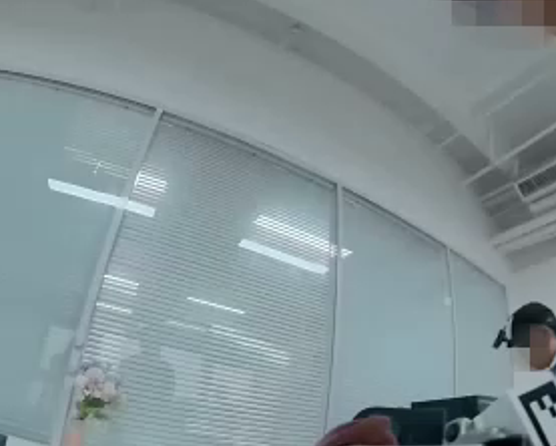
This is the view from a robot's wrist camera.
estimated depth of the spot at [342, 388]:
121.7 cm
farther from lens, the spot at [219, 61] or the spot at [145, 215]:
The spot at [219, 61]
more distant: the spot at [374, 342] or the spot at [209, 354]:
The spot at [374, 342]
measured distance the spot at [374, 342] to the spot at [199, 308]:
89.0 cm
